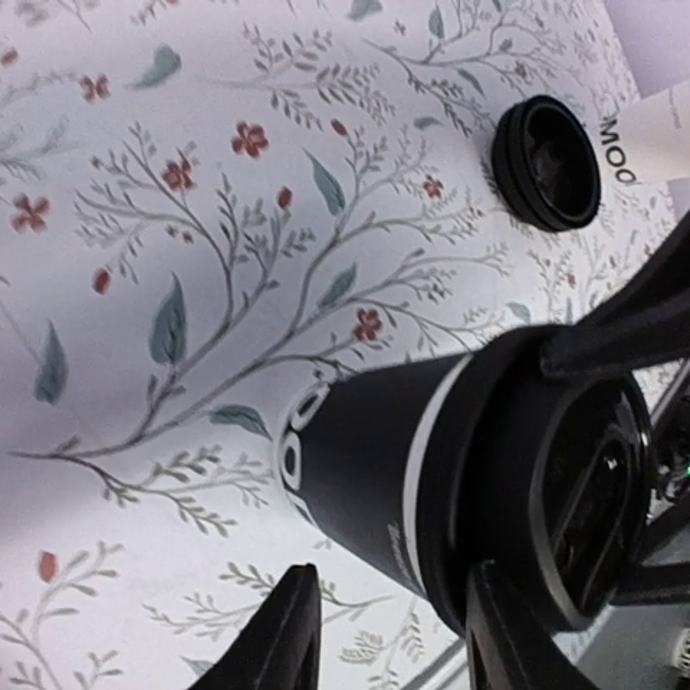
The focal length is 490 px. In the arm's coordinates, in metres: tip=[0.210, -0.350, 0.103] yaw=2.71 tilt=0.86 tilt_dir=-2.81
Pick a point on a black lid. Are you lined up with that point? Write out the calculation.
Black lid: pixel (538, 125)
Spot straight below the gripper: (224, 499)
Offset right in the image ≈ 0.186 m
Offset up in the image ≈ 0.210 m
Image right, in the arm's axes = (cos(yaw), sin(yaw)) = (cos(2.71), sin(2.71)) = (-0.908, 0.418)
Image up, in the arm's axes = (-sin(yaw), cos(yaw)) = (-0.418, -0.908)
Move = offset right * image right + offset up * image up = 0.186 * (-0.908, 0.418) + 0.210 * (-0.418, -0.908) = (-0.257, -0.113) m
New position = tip + move = (0.210, -0.350) + (-0.257, -0.113) = (-0.047, -0.463) m
Distance to move = sqrt((-0.257)^2 + (-0.113)^2) = 0.281 m
Lined up (within 0.02 m)? 0.281 >= 0.02, so no
